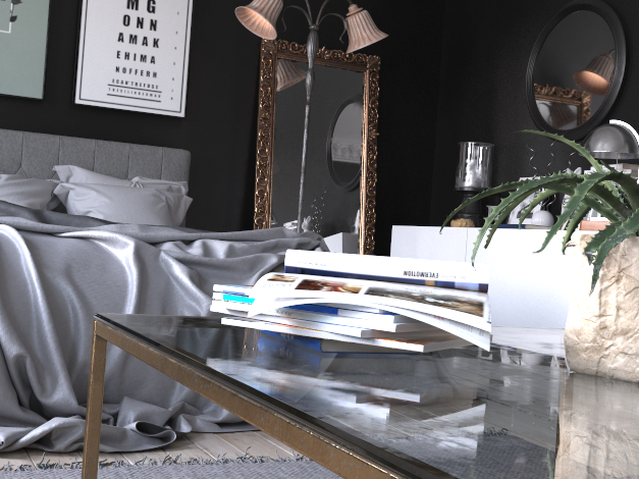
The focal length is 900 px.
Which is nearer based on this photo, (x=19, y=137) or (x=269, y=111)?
(x=19, y=137)

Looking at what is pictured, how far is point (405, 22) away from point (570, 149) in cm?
195

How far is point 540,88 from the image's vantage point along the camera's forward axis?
20.0 ft

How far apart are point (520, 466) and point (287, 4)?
6318mm

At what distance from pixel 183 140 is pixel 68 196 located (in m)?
1.10

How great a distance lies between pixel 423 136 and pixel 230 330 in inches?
233

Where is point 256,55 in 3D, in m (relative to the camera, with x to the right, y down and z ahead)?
(-0.46, -1.34, 6.58)

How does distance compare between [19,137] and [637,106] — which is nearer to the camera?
[637,106]

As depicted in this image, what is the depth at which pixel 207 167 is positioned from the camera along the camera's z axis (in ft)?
21.1

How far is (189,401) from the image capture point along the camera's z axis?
3.40 metres

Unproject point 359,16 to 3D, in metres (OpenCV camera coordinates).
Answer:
(0.27, -1.51, 6.12)

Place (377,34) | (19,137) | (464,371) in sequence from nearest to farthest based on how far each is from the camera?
(464,371)
(19,137)
(377,34)

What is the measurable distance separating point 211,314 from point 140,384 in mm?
379

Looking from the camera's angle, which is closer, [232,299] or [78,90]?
[232,299]

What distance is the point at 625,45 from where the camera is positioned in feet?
17.8

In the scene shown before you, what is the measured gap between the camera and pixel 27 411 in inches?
119

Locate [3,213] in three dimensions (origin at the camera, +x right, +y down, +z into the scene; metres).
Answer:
(-1.36, -0.11, 3.87)

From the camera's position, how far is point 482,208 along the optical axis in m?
6.43

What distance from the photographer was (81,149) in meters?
5.89

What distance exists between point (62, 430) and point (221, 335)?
166 centimetres

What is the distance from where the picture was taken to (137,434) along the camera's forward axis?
9.87 feet

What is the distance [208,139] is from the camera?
644cm

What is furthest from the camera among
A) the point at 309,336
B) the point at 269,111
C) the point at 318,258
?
the point at 269,111
